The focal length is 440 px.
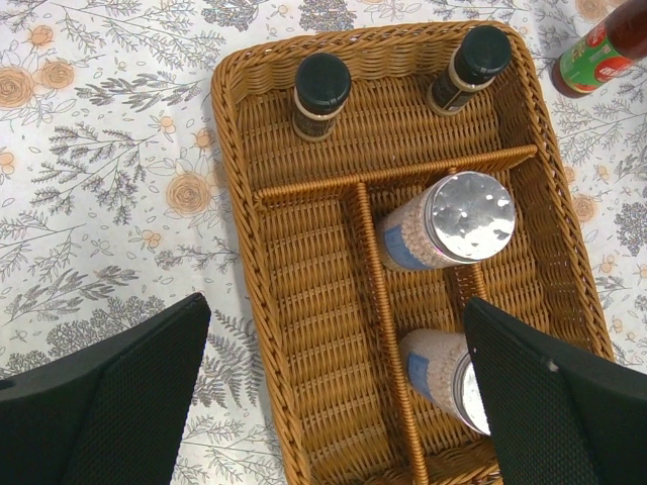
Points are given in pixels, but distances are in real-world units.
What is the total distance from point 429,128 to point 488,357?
0.351 meters

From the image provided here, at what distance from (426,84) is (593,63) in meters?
0.163

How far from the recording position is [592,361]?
0.288 ft

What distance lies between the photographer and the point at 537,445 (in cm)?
9.3

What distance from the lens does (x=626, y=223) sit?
457mm

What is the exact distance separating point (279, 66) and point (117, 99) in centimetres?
15.6

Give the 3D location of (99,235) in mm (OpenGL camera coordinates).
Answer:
(-197, 6, -392)

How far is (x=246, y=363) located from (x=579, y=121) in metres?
0.434

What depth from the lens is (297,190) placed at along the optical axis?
35.3 centimetres

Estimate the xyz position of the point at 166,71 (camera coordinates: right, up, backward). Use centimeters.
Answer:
(-14.8, 16.2, -41.8)

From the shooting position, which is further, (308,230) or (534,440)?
(308,230)

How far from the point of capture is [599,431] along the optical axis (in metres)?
0.071

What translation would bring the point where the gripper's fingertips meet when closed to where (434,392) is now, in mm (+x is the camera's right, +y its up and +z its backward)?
(73, -85, -149)

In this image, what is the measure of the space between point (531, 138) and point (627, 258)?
18.3cm

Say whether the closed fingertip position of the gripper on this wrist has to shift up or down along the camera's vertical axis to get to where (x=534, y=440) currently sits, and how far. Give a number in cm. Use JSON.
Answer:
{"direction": "down", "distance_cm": 2.4}

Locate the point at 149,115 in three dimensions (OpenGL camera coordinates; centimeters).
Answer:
(-16.1, 11.8, -41.0)

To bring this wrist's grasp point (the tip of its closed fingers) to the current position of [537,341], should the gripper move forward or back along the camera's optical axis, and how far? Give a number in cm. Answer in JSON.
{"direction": "back", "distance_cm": 4.9}

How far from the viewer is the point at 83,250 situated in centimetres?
38.8

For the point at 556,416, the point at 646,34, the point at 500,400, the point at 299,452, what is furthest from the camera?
the point at 646,34

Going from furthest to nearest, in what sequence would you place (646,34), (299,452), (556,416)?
(646,34) > (299,452) > (556,416)

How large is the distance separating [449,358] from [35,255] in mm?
352

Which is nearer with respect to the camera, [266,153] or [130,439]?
[130,439]

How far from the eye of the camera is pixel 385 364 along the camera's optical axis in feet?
1.305

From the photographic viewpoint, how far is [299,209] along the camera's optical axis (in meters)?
0.408

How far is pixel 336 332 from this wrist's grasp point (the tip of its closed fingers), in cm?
25.8

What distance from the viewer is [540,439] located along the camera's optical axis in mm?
92
